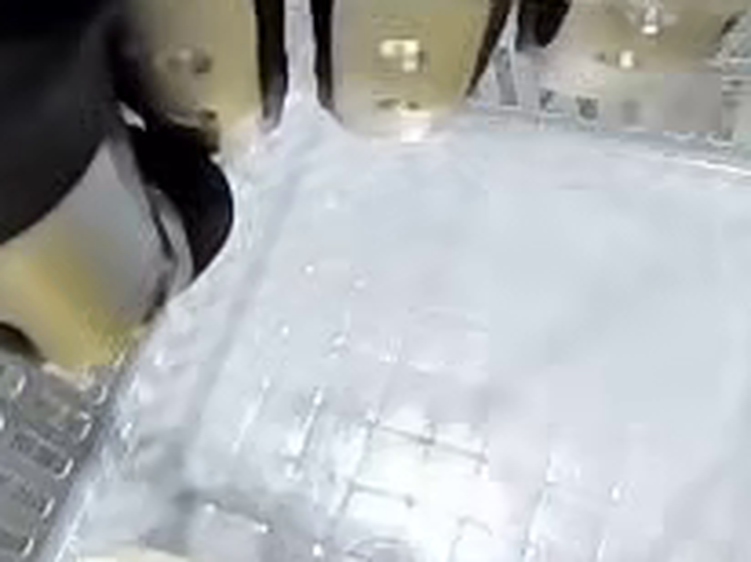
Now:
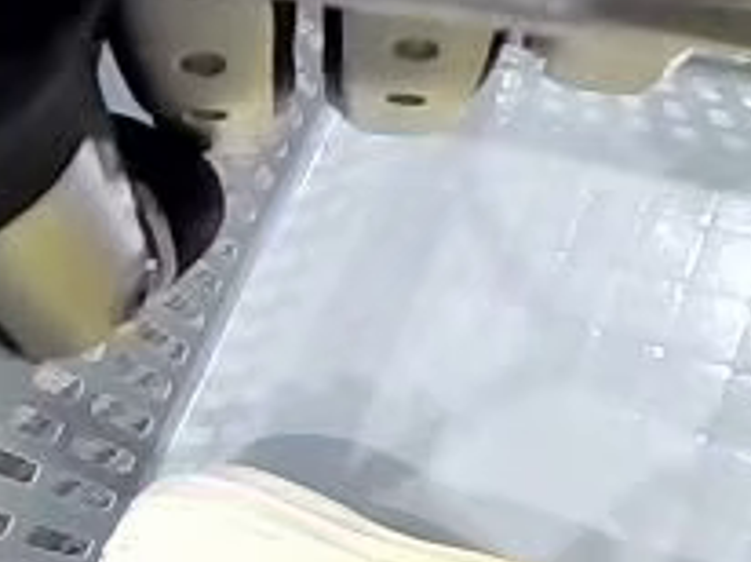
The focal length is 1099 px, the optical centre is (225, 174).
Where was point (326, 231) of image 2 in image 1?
hidden
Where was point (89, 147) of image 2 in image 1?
on the gripper
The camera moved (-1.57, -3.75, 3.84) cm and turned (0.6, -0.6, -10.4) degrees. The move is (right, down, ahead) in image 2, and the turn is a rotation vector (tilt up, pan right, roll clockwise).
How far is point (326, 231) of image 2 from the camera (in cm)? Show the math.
In image 1: hidden, so can't triangulate
Depth: about 39.7 cm
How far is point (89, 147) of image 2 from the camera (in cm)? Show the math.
In image 1: it moves with the camera, so can't triangulate
Depth: about 9.0 cm
